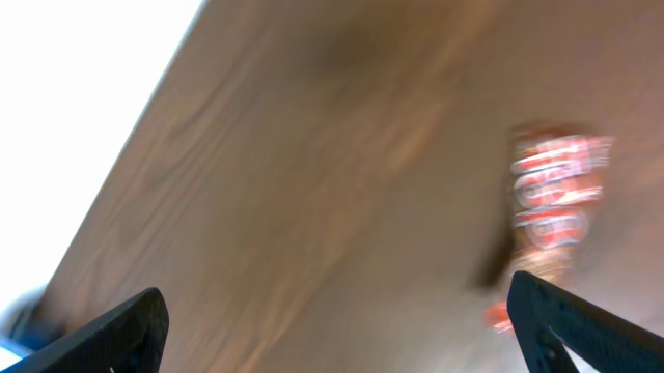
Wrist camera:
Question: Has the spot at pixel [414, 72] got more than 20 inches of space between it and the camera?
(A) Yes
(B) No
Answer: B

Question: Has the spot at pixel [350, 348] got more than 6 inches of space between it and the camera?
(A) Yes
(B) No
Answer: A

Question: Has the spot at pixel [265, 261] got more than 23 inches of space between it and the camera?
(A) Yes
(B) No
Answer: B

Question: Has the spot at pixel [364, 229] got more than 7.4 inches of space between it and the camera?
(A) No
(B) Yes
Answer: B

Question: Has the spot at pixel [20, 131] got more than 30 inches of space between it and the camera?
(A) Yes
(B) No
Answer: B

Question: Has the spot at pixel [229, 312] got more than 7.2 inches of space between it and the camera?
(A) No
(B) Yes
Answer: B

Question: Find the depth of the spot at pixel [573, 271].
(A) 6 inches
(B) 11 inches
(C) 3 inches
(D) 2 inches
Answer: B

